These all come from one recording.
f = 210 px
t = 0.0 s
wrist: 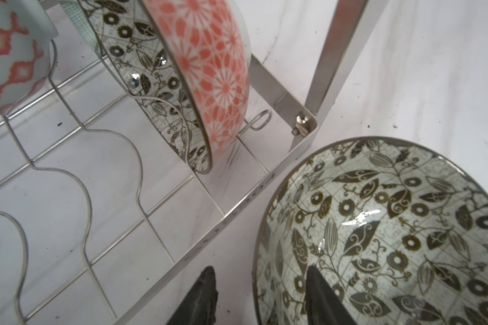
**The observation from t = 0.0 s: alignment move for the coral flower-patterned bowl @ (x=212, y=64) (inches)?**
Correction is 0.6 inches left and 3.3 inches up.

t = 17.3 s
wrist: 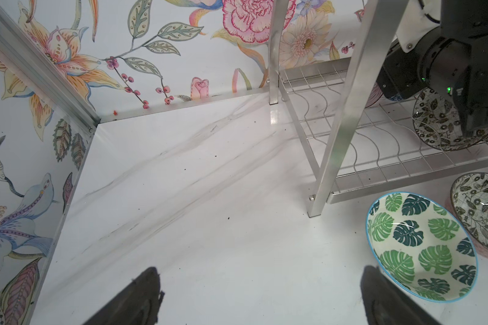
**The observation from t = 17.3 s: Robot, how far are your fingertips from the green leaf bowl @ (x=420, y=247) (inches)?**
It's 11.9 inches.

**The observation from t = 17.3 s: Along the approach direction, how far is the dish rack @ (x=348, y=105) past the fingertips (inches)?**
4.0 inches or so.

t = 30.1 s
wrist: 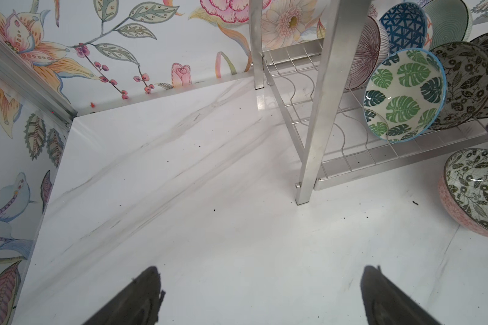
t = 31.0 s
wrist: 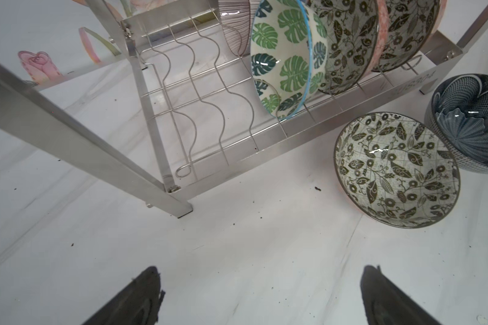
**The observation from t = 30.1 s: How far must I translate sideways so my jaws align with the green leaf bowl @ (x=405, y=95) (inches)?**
9.4 inches right, approximately.

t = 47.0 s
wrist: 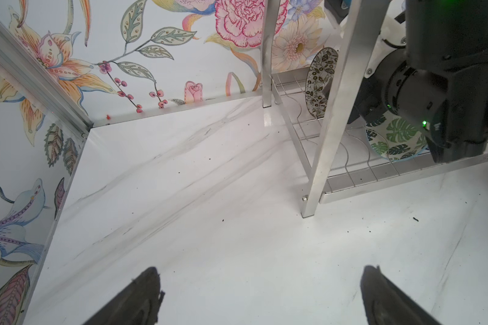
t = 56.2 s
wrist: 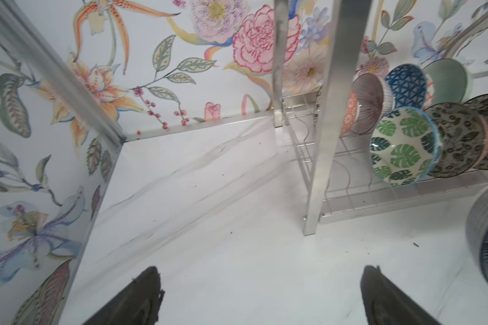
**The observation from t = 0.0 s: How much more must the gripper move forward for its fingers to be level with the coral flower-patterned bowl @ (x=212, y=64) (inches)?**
0.8 inches in the pointing direction.

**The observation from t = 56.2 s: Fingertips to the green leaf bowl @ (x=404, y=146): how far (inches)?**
My estimate: 15.4 inches.

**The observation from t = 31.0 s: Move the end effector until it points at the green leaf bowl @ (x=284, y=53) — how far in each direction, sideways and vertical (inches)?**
About 1.4 inches right and 3.4 inches up.

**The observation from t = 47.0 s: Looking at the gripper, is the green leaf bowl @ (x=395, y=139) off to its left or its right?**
Right, I think.

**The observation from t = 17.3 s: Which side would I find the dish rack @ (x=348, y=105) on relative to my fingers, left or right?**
I'd say right.

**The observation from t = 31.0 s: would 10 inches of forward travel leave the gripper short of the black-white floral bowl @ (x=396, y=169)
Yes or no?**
no

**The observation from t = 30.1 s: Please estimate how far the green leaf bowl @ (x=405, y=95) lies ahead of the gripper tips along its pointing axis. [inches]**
Around 11.0 inches to go.

